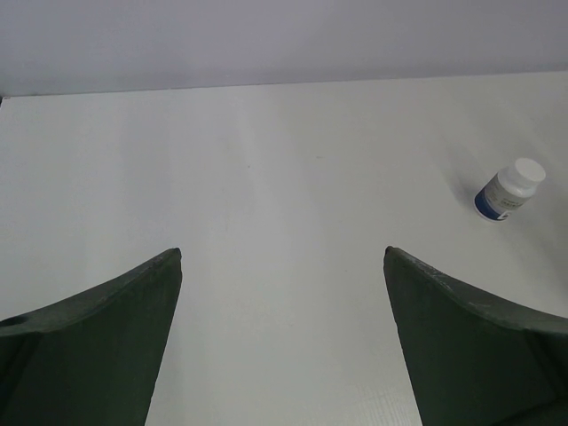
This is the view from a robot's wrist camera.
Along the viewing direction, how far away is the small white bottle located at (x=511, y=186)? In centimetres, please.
43.6

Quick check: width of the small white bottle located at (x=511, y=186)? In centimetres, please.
4.9

